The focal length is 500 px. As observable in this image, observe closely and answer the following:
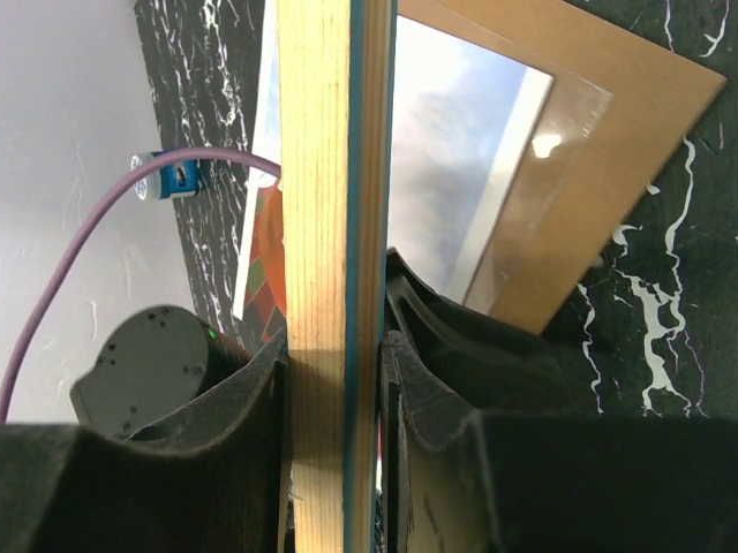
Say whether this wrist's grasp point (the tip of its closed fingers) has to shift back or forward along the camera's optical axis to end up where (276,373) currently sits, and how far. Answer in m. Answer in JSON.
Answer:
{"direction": "back", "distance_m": 0.041}

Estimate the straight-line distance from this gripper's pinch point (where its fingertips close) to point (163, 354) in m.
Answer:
0.098

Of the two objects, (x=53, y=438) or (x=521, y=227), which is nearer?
(x=53, y=438)

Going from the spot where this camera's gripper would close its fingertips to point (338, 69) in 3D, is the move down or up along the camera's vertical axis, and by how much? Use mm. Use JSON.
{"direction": "up", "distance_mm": 54}

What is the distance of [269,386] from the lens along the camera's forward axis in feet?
0.326

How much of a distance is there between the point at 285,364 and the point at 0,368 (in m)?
0.748

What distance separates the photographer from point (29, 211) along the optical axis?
27.18 inches

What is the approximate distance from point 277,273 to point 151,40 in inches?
16.47

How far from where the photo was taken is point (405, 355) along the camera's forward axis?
0.390ft

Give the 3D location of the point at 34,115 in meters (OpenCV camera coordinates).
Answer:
(-0.468, -0.224, 0.690)

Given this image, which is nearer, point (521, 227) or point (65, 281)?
point (521, 227)

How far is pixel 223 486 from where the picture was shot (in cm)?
6.1

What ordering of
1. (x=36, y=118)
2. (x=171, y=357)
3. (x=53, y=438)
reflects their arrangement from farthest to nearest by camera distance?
(x=36, y=118)
(x=171, y=357)
(x=53, y=438)

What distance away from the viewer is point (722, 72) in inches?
8.59

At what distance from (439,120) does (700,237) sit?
0.568 ft

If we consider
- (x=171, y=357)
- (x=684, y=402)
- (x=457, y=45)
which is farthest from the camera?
(x=457, y=45)

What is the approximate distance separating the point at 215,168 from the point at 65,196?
0.844 ft

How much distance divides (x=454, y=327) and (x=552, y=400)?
0.210 feet

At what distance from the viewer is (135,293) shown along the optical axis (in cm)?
77.7

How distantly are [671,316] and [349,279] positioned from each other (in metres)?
0.219

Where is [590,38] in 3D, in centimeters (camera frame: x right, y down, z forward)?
(11.3, -12.2, 25.5)

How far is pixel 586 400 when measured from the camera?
0.303 meters

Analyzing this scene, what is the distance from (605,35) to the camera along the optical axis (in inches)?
9.84

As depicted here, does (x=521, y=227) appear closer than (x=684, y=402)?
No

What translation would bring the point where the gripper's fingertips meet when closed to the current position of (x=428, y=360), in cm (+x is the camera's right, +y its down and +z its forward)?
(3.6, 1.9, 7.8)

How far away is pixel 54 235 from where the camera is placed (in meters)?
0.710

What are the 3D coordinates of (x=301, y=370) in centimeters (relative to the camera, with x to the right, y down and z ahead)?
(-1.6, 2.2, 11.5)
